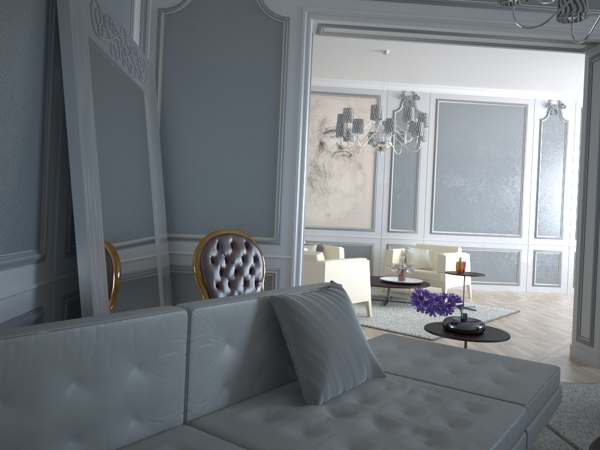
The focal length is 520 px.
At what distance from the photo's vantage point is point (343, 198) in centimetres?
699

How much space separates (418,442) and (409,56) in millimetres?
5112

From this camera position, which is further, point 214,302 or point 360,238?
point 360,238

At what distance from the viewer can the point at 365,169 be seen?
7.01 meters

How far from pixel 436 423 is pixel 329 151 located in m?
5.70

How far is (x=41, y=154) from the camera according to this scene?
175cm

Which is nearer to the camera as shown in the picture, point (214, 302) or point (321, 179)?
point (214, 302)

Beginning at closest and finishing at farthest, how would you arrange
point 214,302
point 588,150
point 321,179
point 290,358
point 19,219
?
point 214,302
point 19,219
point 290,358
point 588,150
point 321,179

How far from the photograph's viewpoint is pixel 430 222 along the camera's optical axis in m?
7.08

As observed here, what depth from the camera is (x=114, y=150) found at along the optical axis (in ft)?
7.29

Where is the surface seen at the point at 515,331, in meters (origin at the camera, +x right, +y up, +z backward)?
(1.88, -1.01, -4.53)

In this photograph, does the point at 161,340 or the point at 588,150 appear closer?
the point at 161,340

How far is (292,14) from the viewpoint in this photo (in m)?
3.29

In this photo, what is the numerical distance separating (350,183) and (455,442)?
575 centimetres

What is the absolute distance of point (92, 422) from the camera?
46.8 inches

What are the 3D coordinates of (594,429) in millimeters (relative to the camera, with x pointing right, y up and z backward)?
(1349, -980, -2380)

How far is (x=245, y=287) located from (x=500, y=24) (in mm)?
2359

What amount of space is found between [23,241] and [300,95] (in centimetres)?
205

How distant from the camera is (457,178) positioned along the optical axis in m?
7.09

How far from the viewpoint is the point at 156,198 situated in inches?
117

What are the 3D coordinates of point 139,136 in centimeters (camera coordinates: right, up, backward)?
(-83, 41, -270)

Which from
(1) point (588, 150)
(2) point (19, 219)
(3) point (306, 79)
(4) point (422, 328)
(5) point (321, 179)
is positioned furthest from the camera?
(5) point (321, 179)

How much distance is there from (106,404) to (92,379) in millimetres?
75
